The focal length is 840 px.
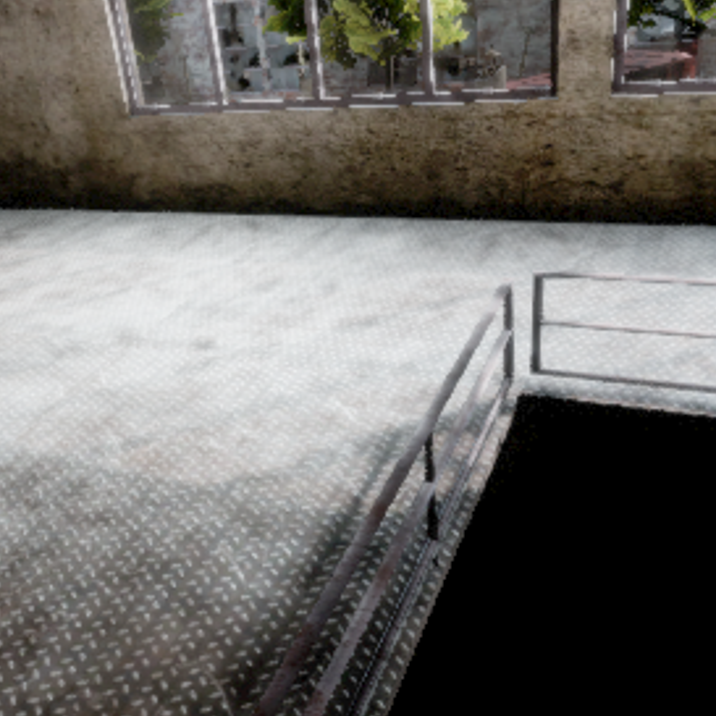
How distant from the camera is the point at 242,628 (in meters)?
3.17

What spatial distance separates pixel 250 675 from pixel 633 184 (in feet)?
15.4

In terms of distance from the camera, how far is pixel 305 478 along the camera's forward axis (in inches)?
157

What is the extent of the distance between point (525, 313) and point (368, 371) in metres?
1.12

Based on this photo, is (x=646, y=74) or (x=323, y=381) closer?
(x=323, y=381)

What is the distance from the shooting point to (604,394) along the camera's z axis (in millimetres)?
4447

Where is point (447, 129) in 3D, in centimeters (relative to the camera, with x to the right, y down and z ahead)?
(64, -174, 657)

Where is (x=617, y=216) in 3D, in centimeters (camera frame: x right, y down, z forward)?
(184, -103, 646)

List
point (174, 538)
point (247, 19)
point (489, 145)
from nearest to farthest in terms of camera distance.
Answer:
1. point (174, 538)
2. point (489, 145)
3. point (247, 19)

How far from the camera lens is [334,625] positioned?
124 inches

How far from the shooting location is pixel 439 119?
6549mm

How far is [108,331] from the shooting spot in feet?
18.4

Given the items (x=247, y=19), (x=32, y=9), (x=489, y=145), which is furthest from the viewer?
(x=247, y=19)

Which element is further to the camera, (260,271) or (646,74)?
(646,74)

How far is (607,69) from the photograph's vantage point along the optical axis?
6.00 metres

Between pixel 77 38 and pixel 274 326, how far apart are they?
379 cm

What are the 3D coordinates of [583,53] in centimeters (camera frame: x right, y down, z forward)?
(149, -207, 600)

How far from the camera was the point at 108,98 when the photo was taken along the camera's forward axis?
747 cm

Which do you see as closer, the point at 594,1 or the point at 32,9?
the point at 594,1

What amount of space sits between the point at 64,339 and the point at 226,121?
2.65 metres

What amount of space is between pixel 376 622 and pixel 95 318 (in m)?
3.54

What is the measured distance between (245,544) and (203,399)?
51.4 inches

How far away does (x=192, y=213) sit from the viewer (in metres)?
7.76
